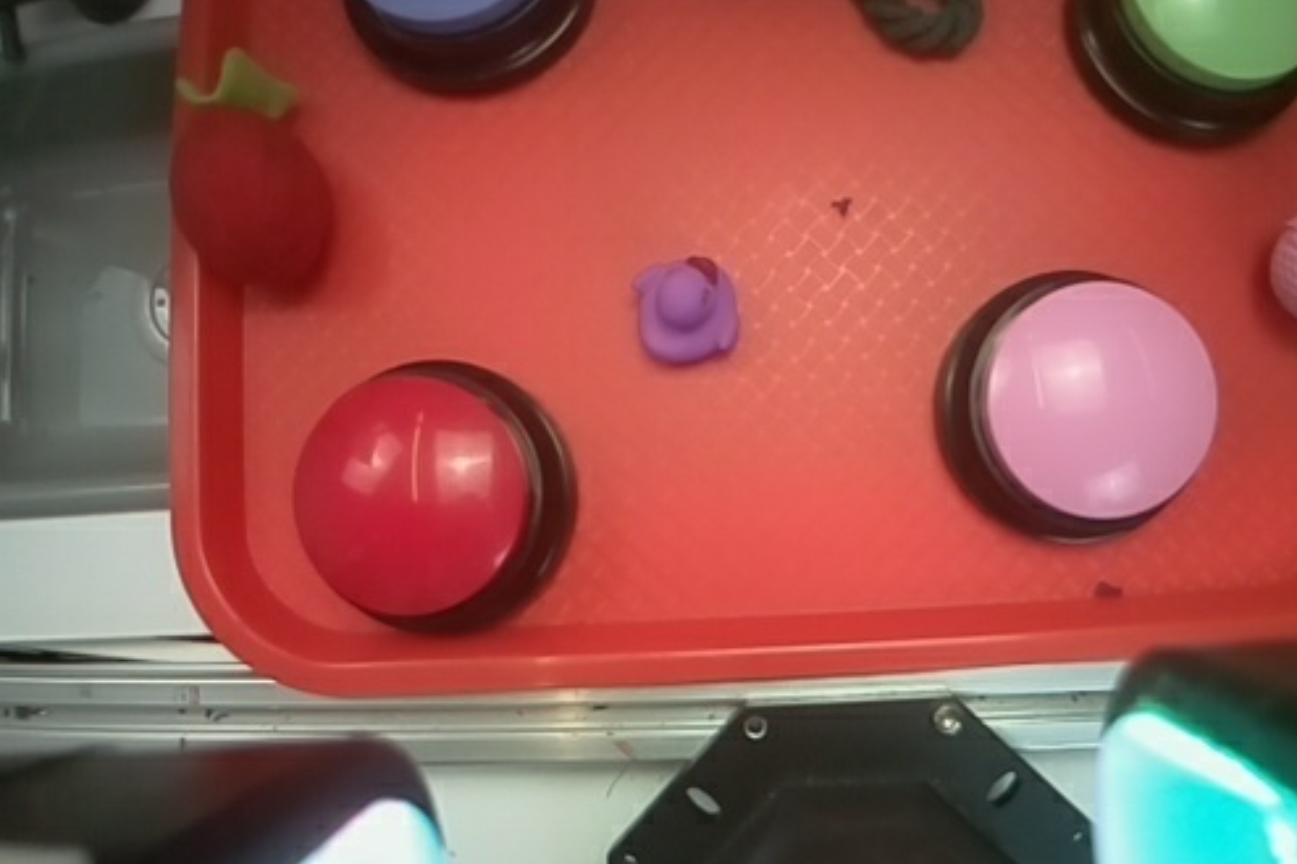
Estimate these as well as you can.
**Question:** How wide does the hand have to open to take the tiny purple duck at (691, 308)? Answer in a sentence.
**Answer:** The breadth of the tiny purple duck at (691, 308) is about 3.2 cm.

